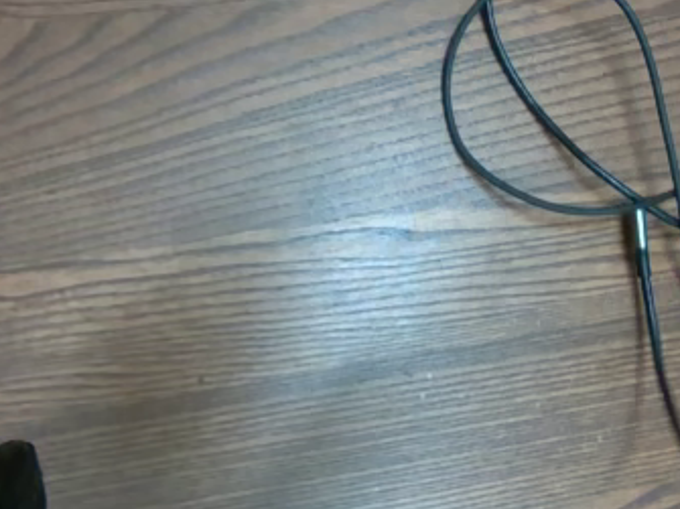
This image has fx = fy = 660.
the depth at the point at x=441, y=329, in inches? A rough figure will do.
13
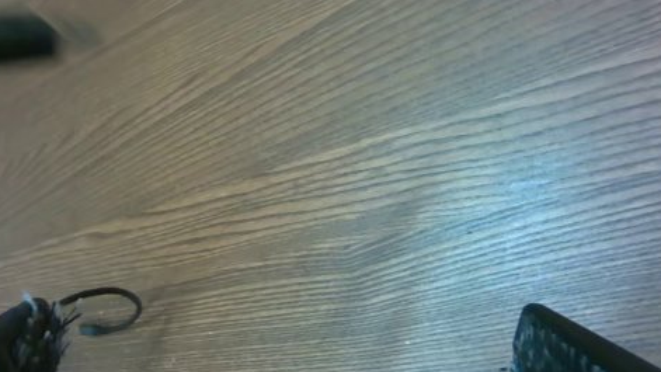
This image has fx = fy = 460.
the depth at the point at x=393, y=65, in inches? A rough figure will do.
13
